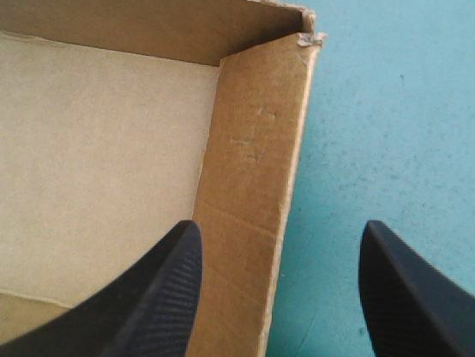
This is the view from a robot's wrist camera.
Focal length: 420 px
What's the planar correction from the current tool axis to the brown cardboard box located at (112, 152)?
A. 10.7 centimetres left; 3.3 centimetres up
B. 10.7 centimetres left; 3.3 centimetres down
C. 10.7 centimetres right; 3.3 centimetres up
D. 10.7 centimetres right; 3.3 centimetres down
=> B.
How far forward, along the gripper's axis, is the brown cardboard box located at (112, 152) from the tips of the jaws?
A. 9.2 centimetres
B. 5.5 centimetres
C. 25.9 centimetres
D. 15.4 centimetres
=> D.
